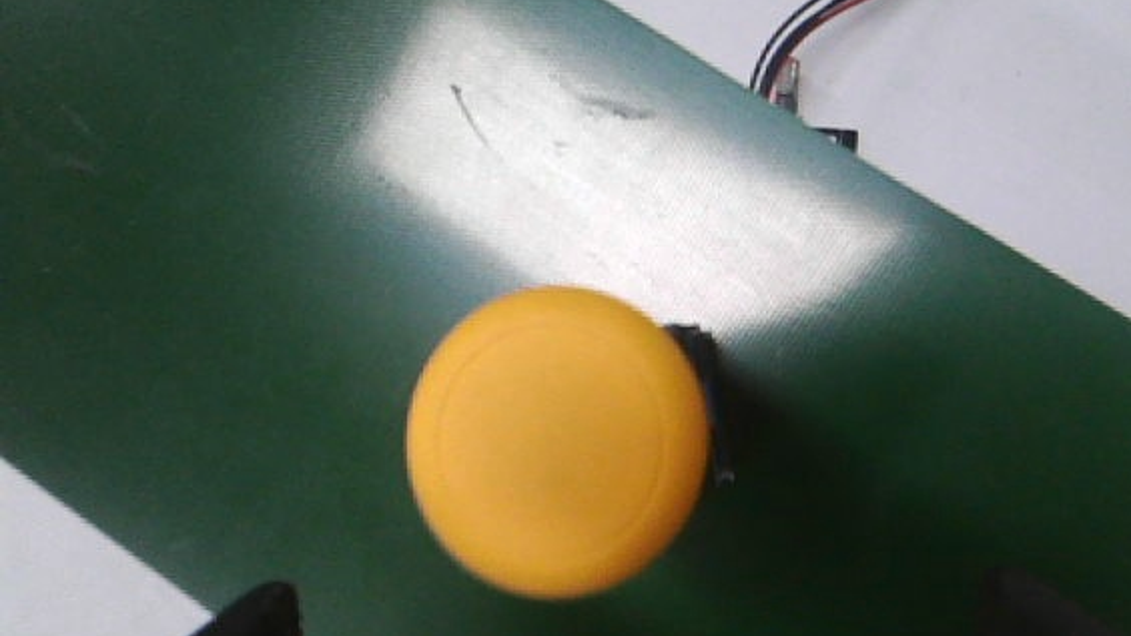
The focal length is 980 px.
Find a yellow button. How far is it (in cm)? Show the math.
Pixel: (558, 426)
Endpoints: (558, 287), (558, 596)
Span in the image = 596 - 287 = 309 px
Actual span: about 3.3 cm
Distance = focal length * actual span / span in the image = 980 * 3.3 / 309 = 10.5 cm
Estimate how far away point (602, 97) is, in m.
0.196
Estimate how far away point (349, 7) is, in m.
0.203
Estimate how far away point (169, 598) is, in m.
0.279
